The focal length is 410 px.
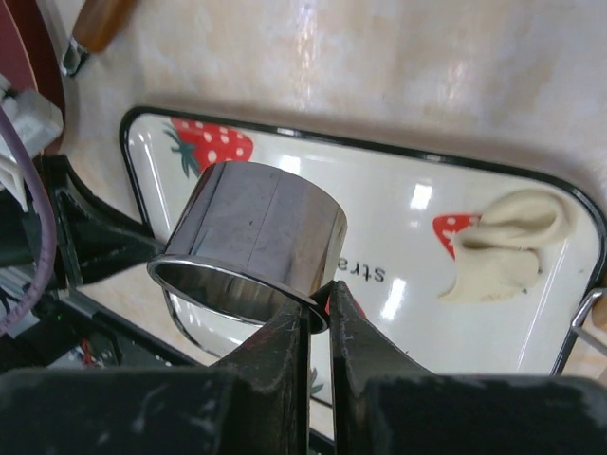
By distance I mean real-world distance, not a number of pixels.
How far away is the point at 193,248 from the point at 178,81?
227 millimetres

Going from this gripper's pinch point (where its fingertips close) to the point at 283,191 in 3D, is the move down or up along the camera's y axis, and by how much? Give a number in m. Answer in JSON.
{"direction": "up", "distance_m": 0.033}

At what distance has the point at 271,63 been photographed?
0.861 ft

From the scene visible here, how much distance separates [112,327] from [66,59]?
39.1 cm

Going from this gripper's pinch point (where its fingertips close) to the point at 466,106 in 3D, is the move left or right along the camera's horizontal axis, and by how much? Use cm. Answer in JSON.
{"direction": "right", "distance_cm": 8.0}

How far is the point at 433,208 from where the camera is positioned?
248 mm

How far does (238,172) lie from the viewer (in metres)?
0.133

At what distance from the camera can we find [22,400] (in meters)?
0.034

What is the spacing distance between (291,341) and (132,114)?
29.3cm

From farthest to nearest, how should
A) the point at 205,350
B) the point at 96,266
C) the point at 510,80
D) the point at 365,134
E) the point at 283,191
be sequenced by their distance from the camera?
the point at 205,350
the point at 96,266
the point at 365,134
the point at 510,80
the point at 283,191

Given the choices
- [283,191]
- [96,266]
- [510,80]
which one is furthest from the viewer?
[96,266]

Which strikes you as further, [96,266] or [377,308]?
[96,266]

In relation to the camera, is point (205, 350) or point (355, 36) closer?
point (355, 36)

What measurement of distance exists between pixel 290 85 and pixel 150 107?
0.119 m

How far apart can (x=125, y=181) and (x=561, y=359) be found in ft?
1.282

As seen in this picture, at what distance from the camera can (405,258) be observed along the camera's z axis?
0.278 meters

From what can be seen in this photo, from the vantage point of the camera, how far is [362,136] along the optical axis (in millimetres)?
253

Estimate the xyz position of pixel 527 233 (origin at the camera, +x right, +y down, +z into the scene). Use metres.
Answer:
(0.120, 0.003, 0.210)

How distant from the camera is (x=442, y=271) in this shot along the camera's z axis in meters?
0.267

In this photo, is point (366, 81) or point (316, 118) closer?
point (366, 81)

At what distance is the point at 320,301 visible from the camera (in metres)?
0.125

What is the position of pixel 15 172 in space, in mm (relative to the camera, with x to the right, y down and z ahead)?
(-191, -36, 286)

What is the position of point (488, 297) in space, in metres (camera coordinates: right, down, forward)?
(0.118, 0.044, 0.251)

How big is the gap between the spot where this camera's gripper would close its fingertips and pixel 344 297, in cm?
2.8

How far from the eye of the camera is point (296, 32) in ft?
0.801

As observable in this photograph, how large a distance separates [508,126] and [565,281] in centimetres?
9.8

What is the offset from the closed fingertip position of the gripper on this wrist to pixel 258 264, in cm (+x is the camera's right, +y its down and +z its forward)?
(-2.0, -1.1, -3.0)
